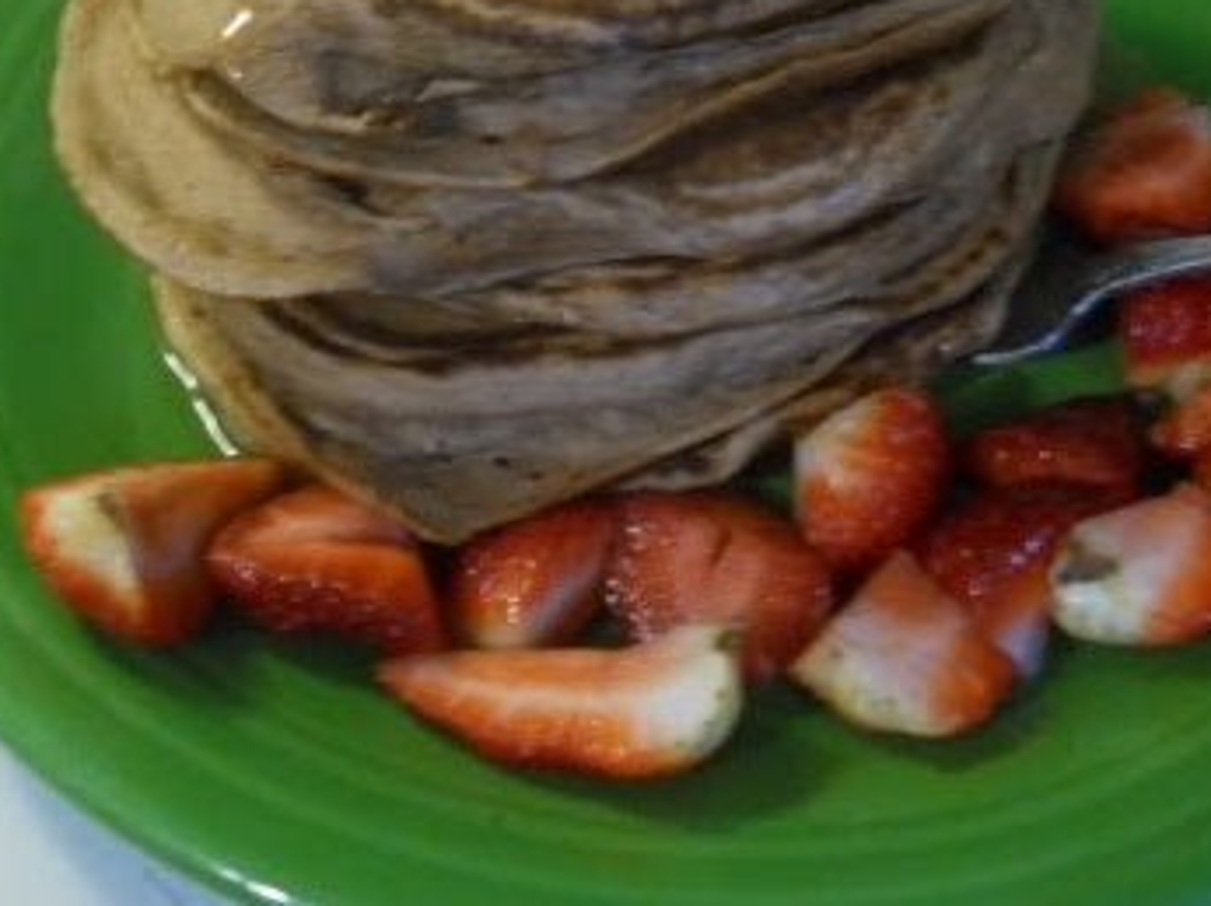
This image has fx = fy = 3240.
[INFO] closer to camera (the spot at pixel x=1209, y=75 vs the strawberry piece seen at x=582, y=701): The strawberry piece seen at x=582, y=701.
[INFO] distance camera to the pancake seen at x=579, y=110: 41.6 cm.
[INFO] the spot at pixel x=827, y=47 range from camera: 42.2 cm.
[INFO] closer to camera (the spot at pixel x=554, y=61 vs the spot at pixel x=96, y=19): The spot at pixel x=554, y=61.
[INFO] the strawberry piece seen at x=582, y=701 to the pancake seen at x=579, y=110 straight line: 7.6 cm.
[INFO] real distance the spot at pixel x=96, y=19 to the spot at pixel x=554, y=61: 9.5 cm.
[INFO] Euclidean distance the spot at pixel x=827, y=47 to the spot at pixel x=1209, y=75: 11.2 cm.
